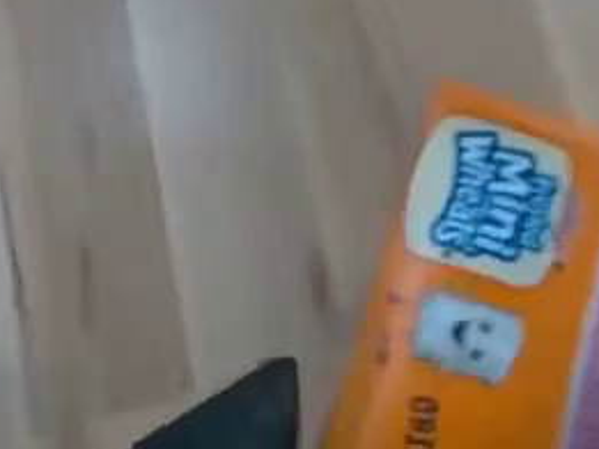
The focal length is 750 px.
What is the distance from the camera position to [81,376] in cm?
21.5

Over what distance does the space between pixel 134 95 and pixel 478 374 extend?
0.17 m

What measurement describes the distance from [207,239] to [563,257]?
143 mm

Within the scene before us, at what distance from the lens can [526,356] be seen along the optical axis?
9.4cm

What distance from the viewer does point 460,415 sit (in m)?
0.09

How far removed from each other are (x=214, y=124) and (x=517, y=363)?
0.16 meters

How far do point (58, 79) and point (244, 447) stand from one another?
0.623ft

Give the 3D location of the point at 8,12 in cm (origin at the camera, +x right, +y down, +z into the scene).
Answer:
(-8.8, -6.5, 24.7)

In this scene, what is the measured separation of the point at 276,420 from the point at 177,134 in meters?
0.16

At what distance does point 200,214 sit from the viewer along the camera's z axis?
22.8 centimetres

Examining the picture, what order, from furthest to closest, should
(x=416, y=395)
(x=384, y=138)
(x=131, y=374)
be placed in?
(x=384, y=138), (x=131, y=374), (x=416, y=395)

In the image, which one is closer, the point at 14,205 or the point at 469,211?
the point at 469,211

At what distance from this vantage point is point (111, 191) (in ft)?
0.76

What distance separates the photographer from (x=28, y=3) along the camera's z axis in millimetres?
248

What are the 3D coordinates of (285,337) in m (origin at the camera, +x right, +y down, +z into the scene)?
(-0.003, 0.033, 0.218)

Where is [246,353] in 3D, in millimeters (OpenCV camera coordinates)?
(-14, 37, 216)

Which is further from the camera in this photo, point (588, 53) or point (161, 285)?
point (588, 53)

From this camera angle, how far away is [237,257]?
225 mm

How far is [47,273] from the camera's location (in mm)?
223

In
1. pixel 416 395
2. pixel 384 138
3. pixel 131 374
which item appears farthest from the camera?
pixel 384 138

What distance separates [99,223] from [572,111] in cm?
15.3

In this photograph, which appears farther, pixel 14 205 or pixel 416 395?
pixel 14 205

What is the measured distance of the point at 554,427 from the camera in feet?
0.30
